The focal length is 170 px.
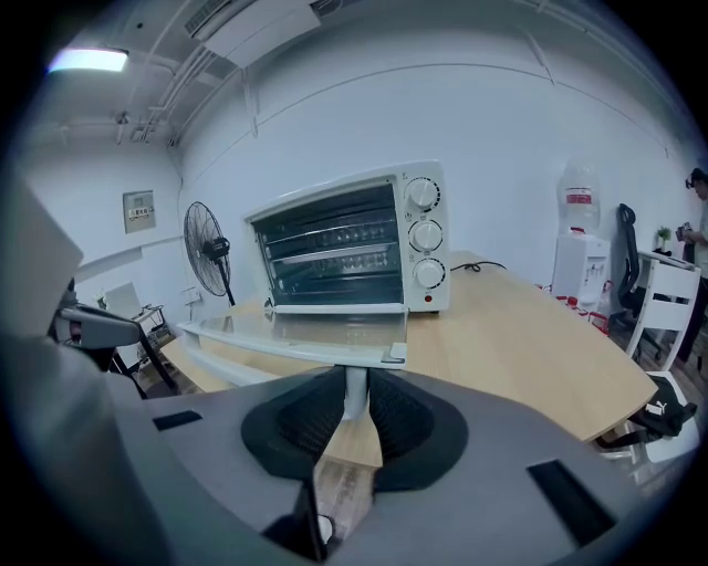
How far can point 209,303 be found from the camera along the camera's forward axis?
2045mm

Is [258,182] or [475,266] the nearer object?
[475,266]

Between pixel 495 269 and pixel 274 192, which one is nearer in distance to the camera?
pixel 495 269

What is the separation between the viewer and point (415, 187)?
215 mm

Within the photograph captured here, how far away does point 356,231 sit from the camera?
1.013 ft

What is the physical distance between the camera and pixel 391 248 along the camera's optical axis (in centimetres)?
30.0

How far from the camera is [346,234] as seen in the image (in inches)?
12.45

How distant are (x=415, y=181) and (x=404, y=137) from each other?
3.461 feet

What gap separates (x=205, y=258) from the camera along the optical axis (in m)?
1.098

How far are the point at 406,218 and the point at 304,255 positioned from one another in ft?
0.749

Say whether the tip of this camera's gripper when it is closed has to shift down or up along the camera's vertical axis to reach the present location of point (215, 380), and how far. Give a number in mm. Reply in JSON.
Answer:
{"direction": "down", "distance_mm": 98}

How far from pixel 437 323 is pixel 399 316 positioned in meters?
0.074

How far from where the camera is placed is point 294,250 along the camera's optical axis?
362 mm

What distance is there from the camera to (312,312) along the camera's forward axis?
0.345 metres

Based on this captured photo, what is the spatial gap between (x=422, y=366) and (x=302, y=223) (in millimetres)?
342

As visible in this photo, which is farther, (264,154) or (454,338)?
(264,154)

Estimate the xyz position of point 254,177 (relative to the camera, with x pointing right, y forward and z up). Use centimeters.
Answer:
(-93.0, 124.2, 98.8)

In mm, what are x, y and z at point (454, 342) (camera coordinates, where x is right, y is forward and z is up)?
(152, 228, -89)

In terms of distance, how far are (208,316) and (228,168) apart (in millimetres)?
2211

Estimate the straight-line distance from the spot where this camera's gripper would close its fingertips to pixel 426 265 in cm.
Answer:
20.3

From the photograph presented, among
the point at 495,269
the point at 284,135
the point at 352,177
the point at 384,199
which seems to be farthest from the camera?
the point at 284,135

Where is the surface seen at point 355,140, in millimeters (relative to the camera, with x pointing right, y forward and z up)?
(-1, 944, 996)

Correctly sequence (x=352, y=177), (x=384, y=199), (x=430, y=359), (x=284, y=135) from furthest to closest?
(x=284, y=135), (x=384, y=199), (x=352, y=177), (x=430, y=359)

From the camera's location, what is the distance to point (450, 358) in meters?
0.200

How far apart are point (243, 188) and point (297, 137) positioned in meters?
0.722

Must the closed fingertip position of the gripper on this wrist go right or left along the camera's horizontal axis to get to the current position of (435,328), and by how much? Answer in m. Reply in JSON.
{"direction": "right", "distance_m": 0.147}

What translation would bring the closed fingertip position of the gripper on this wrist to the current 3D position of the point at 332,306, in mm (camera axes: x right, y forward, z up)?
(-41, 231, 7)
